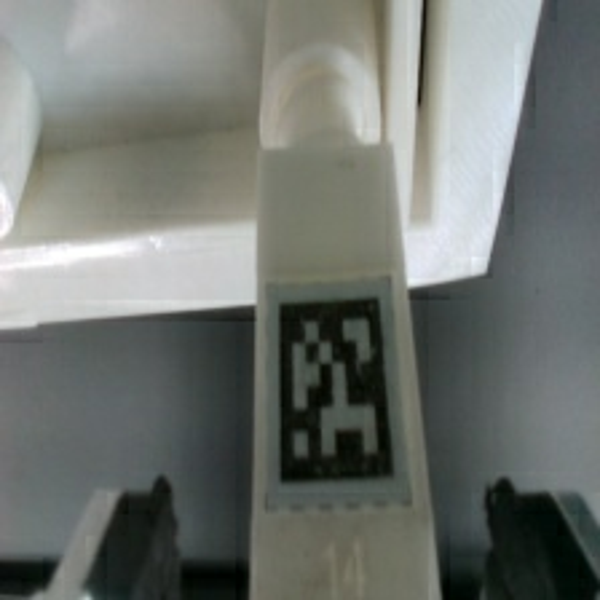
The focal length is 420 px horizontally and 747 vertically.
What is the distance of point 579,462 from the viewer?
0.864 feet

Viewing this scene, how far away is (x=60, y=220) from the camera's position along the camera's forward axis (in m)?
0.146

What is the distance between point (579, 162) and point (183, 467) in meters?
0.246

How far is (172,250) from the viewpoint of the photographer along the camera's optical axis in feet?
0.458

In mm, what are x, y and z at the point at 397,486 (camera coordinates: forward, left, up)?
(73, -16, -18)

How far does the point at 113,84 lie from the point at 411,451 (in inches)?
4.73

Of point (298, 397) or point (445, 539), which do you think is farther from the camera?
point (445, 539)

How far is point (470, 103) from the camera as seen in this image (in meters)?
0.107

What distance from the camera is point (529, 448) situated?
0.845 feet

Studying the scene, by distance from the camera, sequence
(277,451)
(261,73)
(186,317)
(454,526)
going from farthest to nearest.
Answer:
(454,526) → (186,317) → (261,73) → (277,451)

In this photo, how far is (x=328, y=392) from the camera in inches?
3.07

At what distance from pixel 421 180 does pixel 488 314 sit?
9.5 cm

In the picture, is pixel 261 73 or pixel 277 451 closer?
pixel 277 451

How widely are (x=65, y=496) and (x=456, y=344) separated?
0.291 metres

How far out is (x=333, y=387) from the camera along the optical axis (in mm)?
78

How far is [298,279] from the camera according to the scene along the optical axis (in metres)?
0.085

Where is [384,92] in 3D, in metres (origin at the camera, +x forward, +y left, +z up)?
(0.112, -0.021, 0.030)

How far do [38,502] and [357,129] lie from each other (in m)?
0.338

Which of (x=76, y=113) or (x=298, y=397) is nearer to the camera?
(x=298, y=397)

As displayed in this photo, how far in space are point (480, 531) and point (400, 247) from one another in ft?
0.937

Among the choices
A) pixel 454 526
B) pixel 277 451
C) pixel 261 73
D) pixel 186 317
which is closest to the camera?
pixel 277 451

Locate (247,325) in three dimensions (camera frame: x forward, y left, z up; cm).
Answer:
(20.8, 2.8, -0.8)

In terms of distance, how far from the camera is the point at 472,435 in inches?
9.93
